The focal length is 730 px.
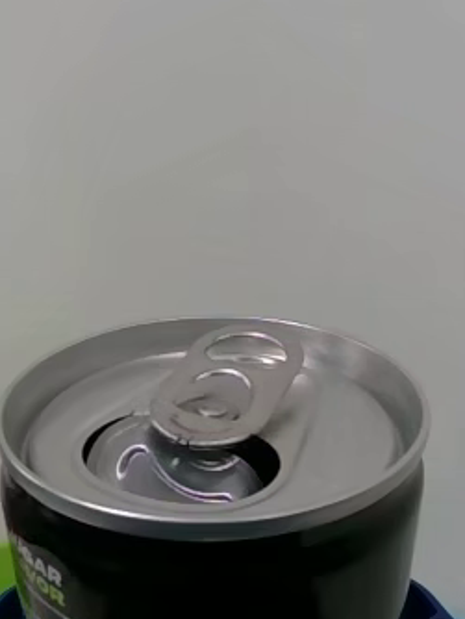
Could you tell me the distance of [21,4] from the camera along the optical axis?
0.289 m

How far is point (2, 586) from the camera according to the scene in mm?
359

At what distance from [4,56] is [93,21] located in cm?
4.9

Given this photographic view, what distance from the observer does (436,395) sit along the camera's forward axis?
25.1 centimetres

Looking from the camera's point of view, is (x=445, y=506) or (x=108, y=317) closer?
(x=445, y=506)

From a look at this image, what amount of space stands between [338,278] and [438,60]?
77mm

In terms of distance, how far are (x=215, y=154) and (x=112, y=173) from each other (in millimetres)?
48

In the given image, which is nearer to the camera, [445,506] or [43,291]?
[445,506]

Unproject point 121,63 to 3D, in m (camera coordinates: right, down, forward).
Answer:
(-0.042, -0.091, 0.274)

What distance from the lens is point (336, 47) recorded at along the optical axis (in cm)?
23.5

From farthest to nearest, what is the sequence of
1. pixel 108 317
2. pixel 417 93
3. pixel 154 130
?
pixel 108 317
pixel 154 130
pixel 417 93

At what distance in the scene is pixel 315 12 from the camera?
9.25 inches

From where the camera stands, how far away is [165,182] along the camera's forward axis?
0.917 feet

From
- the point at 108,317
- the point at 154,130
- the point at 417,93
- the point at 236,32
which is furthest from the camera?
the point at 108,317

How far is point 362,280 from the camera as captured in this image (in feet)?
0.828

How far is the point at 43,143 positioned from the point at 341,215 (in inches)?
5.22

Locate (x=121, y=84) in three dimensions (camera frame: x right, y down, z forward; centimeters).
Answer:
(-4.2, -8.5, 27.7)

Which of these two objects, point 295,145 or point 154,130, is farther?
point 154,130

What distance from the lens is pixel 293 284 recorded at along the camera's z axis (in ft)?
0.870

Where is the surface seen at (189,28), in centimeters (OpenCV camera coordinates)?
(-1.5, -9.7, 25.7)

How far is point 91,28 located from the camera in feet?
0.908

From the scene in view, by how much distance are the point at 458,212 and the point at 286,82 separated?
0.071 m

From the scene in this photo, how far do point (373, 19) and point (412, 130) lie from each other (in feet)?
0.117
